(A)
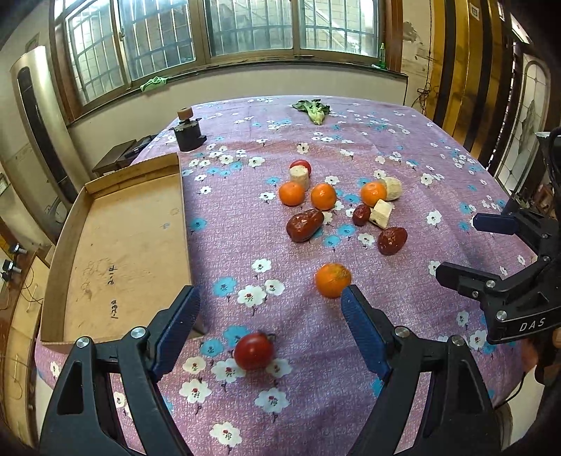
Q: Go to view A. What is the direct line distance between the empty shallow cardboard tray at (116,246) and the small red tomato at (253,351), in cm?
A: 23.0 centimeters
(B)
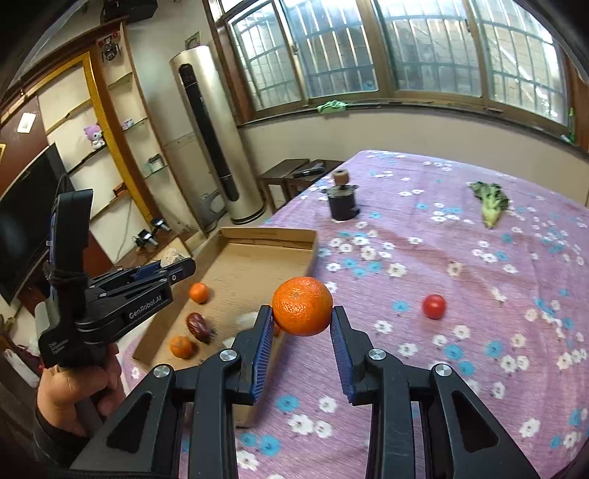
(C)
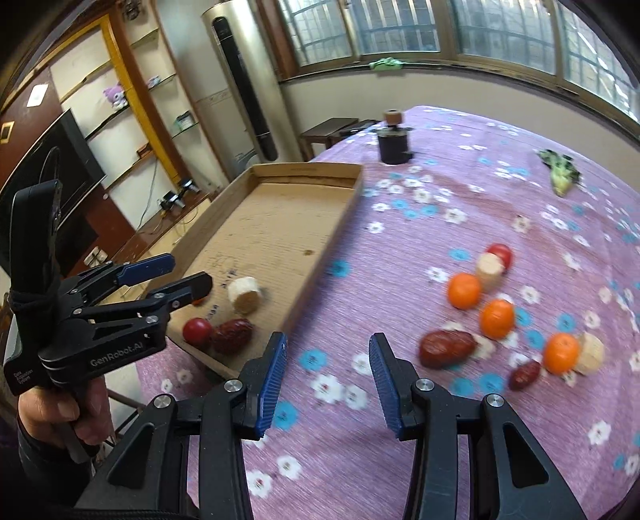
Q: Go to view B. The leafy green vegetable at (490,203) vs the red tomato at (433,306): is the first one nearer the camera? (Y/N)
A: N
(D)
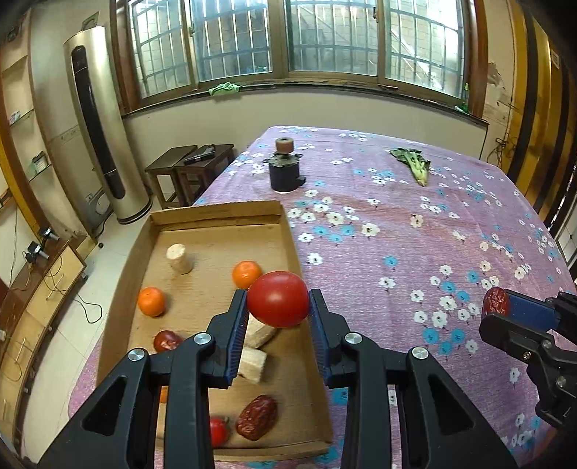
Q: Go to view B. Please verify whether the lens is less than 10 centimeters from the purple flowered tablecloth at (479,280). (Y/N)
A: N
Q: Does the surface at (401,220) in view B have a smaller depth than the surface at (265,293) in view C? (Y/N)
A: N
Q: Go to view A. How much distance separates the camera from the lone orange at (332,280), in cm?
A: 18.0 centimeters
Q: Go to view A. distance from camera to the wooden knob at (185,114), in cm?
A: 38.7 centimeters
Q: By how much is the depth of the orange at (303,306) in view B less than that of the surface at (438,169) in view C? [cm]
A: 23.3 centimeters
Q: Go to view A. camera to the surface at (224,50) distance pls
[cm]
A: 110.0 centimeters
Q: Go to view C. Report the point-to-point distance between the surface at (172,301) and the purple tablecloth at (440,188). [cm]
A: 34.5 centimeters
